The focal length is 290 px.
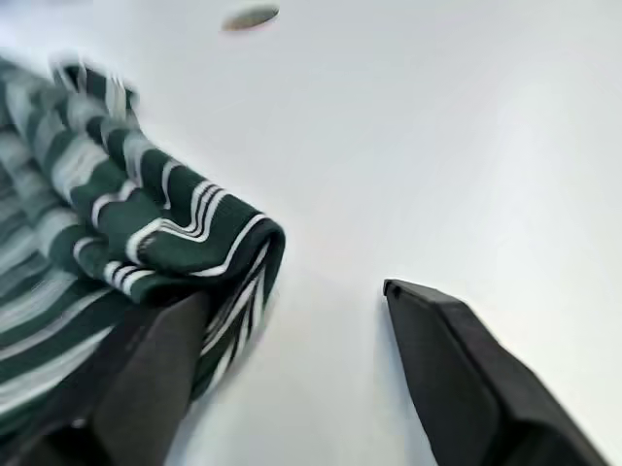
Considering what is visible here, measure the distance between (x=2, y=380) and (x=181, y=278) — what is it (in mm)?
77

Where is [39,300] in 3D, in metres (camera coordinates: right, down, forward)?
(-0.105, 0.019, 0.114)

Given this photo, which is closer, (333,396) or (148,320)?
(148,320)

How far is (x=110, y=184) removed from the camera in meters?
0.125

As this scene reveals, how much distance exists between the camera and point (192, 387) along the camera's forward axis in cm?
9.1

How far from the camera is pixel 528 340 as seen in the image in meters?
0.093

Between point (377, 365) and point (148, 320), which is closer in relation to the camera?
point (148, 320)

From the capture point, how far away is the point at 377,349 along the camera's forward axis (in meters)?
0.099

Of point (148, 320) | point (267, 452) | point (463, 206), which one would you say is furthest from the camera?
point (463, 206)

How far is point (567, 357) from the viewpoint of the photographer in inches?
3.52

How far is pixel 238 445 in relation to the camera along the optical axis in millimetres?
91

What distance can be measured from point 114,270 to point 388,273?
97 millimetres

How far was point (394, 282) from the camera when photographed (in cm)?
9.5

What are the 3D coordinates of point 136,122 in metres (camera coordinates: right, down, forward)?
(-0.114, -0.086, 0.195)

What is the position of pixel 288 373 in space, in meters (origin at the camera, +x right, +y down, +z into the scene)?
(-0.007, 0.040, 0.099)

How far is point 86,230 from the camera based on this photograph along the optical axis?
121mm

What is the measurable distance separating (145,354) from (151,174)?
0.088m

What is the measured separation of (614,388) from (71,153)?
0.223 meters

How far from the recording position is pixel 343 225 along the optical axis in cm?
12.7

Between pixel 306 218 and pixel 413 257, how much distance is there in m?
0.048

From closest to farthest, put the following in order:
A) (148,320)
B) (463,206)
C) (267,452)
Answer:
(148,320), (267,452), (463,206)
